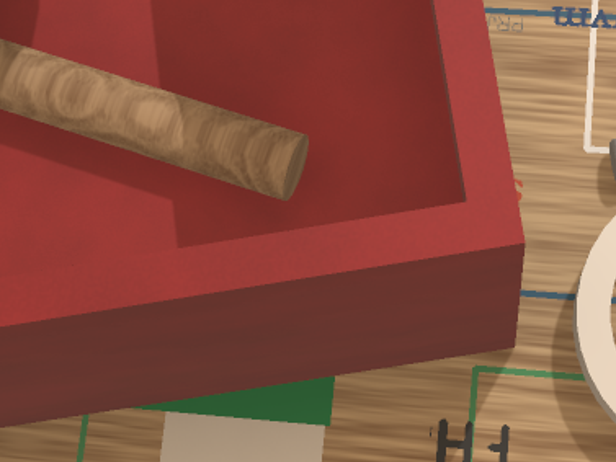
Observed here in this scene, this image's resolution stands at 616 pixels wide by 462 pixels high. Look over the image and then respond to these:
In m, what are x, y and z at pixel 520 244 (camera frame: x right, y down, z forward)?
(0.039, 0.002, 0.239)

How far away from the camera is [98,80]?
0.464 meters

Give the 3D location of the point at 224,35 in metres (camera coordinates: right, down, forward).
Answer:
(-0.031, -0.074, 0.486)

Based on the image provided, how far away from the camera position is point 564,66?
46.8cm

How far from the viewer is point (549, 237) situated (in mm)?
457

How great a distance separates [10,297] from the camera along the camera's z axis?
0.251 meters

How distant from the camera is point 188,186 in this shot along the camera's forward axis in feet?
1.565

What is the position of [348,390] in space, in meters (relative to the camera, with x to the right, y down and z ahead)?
(0.015, 0.056, 0.458)

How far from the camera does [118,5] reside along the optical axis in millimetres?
494

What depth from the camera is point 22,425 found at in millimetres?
474

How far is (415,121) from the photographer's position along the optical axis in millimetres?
469

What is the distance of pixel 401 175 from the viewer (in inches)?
18.35
